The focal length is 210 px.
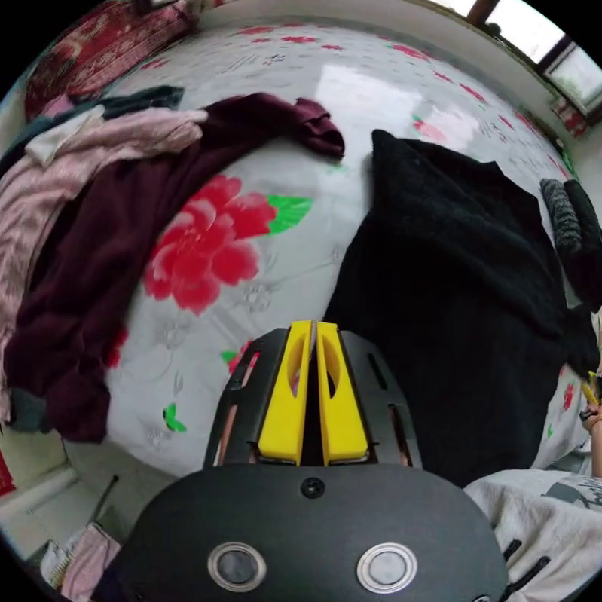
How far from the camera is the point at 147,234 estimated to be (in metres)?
0.202

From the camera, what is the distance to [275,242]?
0.772ft

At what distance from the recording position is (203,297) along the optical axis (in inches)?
8.80

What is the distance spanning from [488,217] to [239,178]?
1.226ft

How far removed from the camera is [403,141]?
0.240m

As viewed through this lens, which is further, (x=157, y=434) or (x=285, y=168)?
(x=285, y=168)

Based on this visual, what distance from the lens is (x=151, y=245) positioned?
0.719ft

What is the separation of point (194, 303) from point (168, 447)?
7.01 inches

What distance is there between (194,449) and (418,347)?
27.8 cm

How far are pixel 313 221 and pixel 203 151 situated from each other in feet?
0.642

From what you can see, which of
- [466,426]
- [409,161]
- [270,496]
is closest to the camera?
[270,496]

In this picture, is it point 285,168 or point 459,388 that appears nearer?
point 459,388

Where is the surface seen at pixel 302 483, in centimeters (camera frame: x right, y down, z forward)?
(-0.1, 4.7, 4.2)

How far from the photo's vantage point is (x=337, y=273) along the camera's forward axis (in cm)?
23.0

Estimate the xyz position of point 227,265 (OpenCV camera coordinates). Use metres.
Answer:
(-0.083, -0.041, 0.230)

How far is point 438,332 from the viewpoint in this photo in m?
0.200

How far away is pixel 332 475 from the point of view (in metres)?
0.043

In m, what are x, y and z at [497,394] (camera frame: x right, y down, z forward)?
(0.253, 0.115, 0.179)

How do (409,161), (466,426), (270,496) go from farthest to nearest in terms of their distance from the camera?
(409,161), (466,426), (270,496)

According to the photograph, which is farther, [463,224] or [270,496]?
[463,224]

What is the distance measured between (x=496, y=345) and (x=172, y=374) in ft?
1.316

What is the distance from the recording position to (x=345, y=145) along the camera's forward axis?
0.903ft

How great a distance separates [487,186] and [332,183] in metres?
0.274
